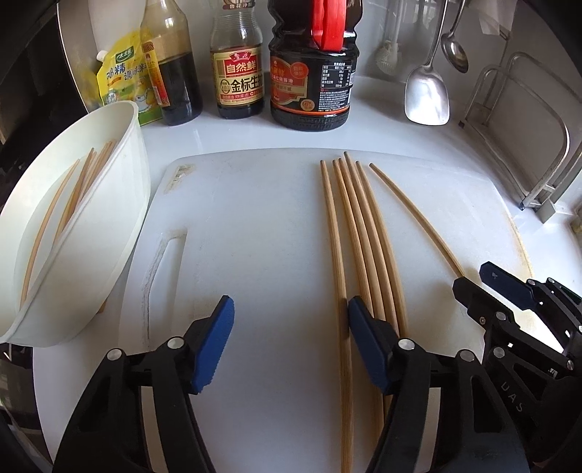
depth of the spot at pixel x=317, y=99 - 199mm.
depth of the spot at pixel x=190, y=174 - 181mm.
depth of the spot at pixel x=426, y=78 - 208mm.
